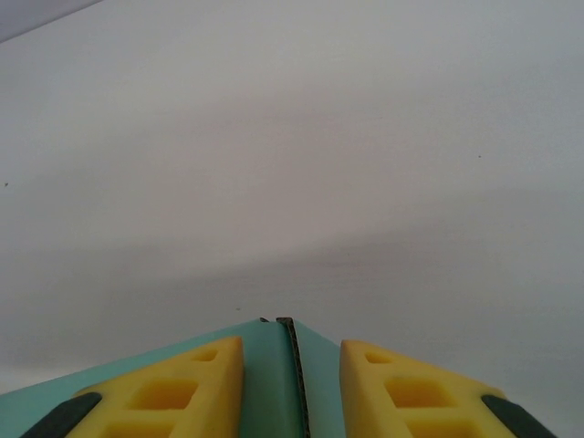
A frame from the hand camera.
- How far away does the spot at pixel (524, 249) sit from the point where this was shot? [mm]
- The camera is 167 mm from the spot at pixel (524, 249).
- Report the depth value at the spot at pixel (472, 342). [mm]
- Depth: 160 mm.
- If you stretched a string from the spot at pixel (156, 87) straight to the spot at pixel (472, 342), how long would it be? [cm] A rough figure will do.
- It comes to 33 cm.
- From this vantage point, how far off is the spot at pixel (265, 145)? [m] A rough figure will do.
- The spot at pixel (265, 145) sits about 0.26 m away.
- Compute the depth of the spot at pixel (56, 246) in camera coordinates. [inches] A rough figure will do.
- Depth: 12 in.
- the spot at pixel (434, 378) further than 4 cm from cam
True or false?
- True.
